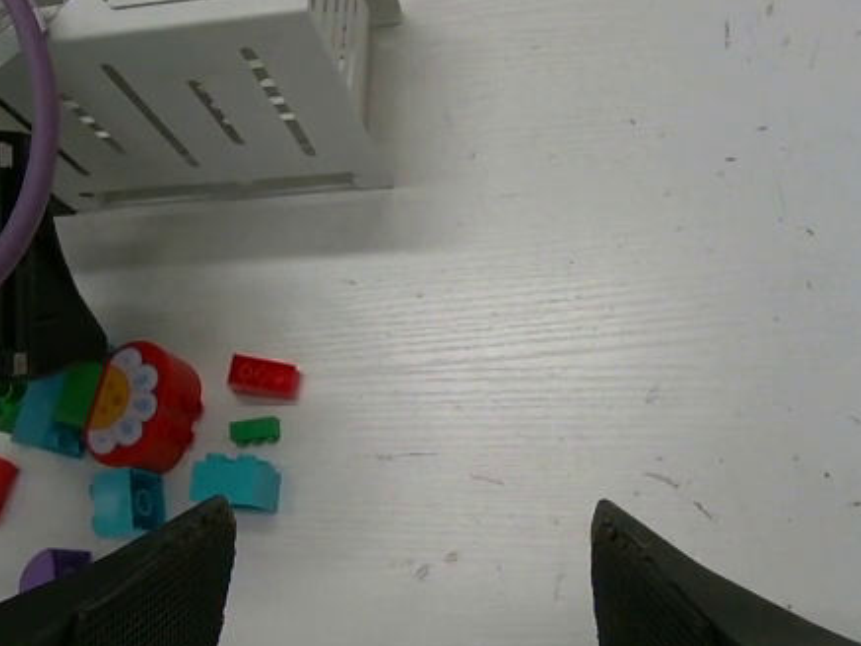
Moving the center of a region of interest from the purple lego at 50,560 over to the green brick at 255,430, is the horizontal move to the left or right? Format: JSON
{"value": "right"}
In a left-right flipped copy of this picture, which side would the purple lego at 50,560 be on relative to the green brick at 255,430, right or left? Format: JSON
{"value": "right"}
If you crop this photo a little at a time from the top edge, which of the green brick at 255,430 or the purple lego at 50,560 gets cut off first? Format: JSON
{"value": "the green brick"}
